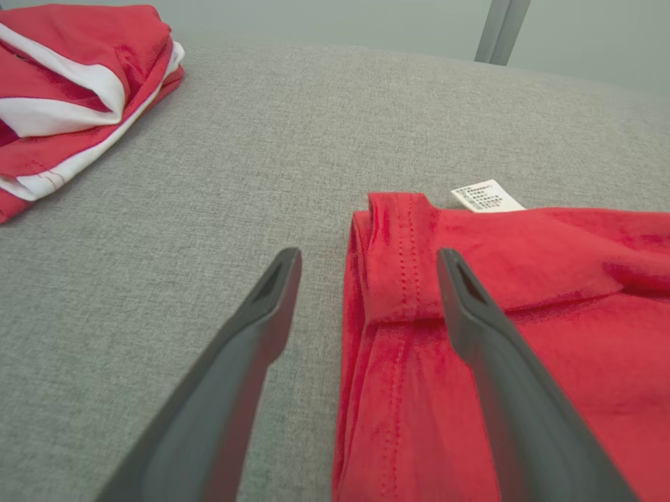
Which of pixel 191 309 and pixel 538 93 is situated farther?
pixel 538 93

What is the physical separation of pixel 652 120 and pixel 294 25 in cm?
60.9

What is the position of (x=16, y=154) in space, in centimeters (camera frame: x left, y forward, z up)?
(16.6, 18.1, 5.0)

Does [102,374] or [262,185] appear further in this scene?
[262,185]

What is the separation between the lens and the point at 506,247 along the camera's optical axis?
137 mm

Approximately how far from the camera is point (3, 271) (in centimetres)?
15.7

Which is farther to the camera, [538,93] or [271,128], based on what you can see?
[538,93]

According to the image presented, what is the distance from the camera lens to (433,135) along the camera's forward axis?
0.230 metres

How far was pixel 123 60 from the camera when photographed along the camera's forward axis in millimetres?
215

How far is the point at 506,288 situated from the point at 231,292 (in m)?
0.114

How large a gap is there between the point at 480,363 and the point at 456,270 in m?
0.026

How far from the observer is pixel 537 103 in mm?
275

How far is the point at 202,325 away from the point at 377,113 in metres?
0.188

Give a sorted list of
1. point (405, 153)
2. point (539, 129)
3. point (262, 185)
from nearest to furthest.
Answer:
point (262, 185) → point (405, 153) → point (539, 129)

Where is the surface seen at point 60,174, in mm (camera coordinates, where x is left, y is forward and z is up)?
(143, 182, 40)

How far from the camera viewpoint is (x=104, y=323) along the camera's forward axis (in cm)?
14.4

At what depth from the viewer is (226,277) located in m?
0.156

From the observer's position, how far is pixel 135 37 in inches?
8.91

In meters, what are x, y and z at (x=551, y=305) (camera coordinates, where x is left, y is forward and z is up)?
(-0.094, 0.141, -0.024)

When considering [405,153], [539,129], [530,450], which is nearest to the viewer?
[530,450]

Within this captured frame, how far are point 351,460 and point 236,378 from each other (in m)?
0.064

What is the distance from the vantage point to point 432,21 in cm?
60.3

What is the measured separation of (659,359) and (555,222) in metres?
0.069
